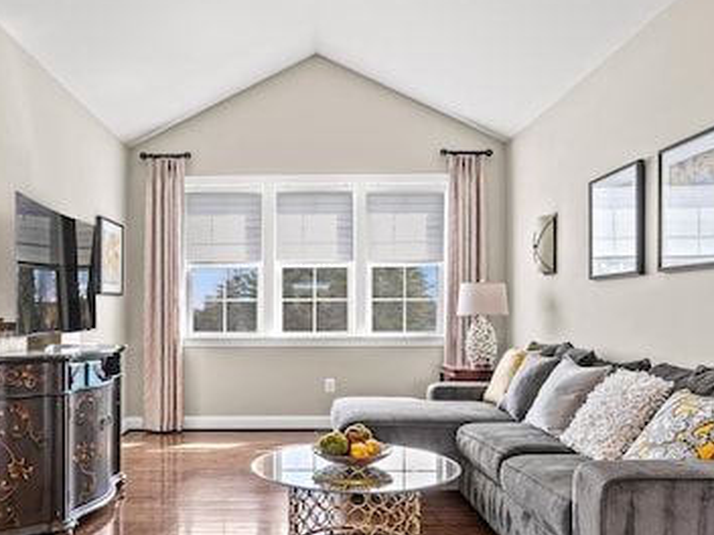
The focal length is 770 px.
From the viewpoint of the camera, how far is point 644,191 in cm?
433

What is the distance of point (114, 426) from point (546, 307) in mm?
3319

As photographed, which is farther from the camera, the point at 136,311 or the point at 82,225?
the point at 136,311

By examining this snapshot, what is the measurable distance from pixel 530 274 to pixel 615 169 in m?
1.83

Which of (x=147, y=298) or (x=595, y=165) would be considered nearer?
(x=595, y=165)

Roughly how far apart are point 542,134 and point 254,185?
248cm

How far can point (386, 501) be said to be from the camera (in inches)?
142

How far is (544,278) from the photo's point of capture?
6060 mm

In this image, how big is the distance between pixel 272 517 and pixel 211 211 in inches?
139

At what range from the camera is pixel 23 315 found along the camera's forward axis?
3.52 meters

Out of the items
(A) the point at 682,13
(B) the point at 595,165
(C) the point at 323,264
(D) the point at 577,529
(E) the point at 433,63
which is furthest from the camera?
(C) the point at 323,264

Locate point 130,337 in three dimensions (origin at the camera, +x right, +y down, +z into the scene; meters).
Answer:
(-2.05, 0.63, 6.73)

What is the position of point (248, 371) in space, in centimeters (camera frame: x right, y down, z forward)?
(-98, 94, 682)

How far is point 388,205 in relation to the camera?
7043mm

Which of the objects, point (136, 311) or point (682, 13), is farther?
point (136, 311)

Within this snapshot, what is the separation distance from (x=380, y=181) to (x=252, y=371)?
207cm

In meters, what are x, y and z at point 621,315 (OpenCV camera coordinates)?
(1.49, 0.27, 4.66)

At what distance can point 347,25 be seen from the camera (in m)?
5.89

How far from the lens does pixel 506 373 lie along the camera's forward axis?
18.0 feet

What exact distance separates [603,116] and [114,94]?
337 centimetres

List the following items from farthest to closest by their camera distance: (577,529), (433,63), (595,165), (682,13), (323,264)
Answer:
(323,264), (433,63), (595,165), (682,13), (577,529)

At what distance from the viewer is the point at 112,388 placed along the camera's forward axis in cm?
431

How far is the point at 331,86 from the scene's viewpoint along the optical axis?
6.93 m
